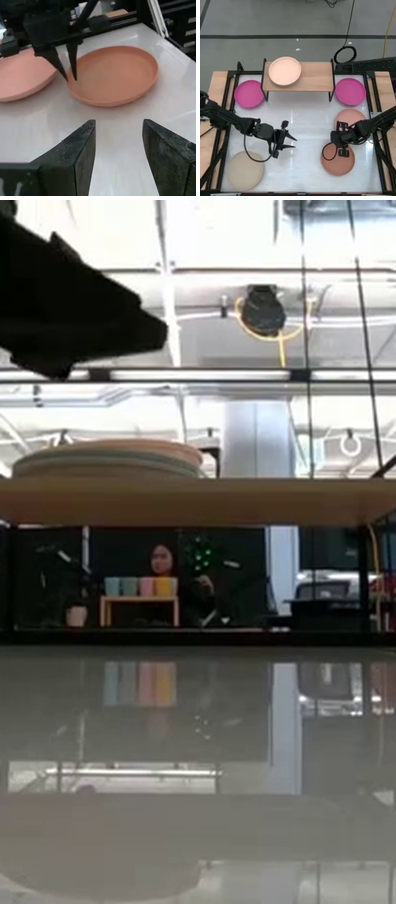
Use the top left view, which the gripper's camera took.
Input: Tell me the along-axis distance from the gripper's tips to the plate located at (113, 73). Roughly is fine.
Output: roughly 0.27 m
